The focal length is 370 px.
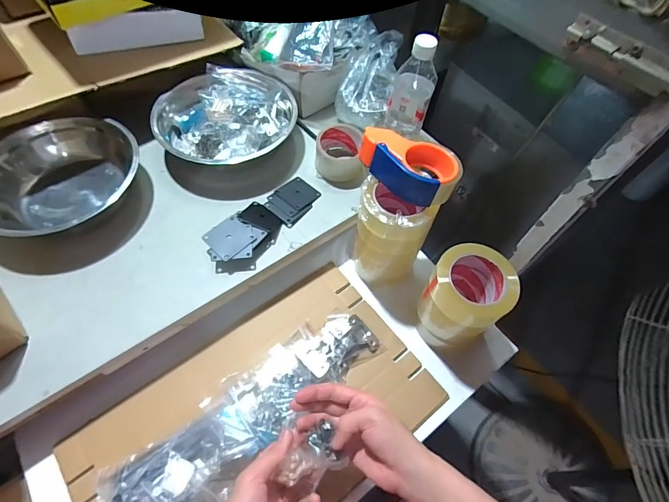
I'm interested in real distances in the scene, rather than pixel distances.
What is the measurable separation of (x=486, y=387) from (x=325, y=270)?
912 millimetres

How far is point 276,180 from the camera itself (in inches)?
26.44

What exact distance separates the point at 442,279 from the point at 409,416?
225 mm

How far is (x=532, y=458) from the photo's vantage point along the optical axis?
115.6cm

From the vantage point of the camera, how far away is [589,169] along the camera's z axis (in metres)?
0.51

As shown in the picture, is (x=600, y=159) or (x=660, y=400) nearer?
(x=600, y=159)

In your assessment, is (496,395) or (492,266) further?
(496,395)

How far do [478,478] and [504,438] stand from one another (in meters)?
0.15

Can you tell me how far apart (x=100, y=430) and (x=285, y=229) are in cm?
40.1

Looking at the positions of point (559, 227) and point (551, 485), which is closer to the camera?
point (559, 227)

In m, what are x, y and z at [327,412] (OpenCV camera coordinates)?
(-0.009, 0.200, 0.453)

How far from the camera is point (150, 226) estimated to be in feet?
2.00

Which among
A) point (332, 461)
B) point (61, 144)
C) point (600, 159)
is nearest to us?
point (332, 461)

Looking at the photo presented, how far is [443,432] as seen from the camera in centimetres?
125.1

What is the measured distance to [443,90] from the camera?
822 mm

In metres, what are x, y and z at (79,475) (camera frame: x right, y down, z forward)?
(-0.348, 0.307, 0.499)

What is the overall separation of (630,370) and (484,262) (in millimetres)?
304

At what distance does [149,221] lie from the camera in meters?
0.61

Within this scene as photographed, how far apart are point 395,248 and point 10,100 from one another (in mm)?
636

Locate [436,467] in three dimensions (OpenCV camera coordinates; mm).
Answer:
(105, 223, 375)

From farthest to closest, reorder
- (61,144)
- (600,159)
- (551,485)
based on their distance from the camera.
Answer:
1. (551,485)
2. (61,144)
3. (600,159)

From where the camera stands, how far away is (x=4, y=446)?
54.6 cm

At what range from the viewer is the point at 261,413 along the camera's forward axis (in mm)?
506
